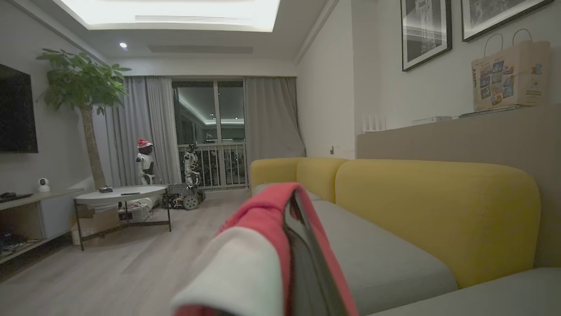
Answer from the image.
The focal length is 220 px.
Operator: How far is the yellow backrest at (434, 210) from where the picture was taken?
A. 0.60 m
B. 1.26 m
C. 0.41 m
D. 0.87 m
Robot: D
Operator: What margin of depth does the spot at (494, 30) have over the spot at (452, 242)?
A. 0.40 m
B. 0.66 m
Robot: A
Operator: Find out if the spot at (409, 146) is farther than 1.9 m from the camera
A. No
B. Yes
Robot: A
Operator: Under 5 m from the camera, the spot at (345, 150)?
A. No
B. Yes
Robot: B
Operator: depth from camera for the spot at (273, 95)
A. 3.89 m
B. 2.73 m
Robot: A
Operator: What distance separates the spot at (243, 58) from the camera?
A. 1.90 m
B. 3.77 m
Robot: B
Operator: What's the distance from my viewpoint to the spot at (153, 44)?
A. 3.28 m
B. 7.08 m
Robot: A
